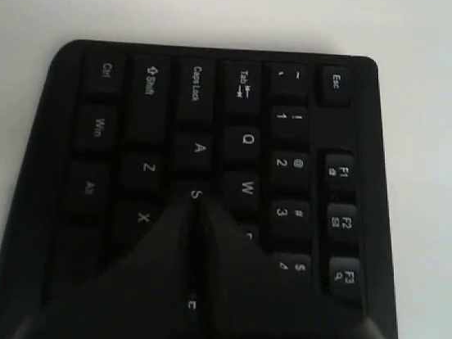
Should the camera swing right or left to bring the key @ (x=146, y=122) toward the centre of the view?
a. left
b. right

a. left

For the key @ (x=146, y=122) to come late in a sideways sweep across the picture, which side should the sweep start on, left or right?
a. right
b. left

a. right

